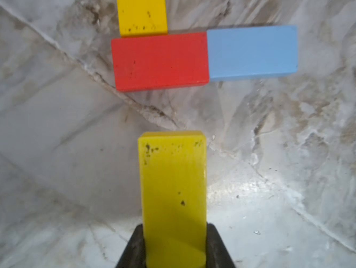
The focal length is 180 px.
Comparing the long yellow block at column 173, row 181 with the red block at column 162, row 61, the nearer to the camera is the long yellow block.
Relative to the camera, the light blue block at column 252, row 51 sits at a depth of 114 mm.
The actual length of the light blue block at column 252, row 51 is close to 59 mm.
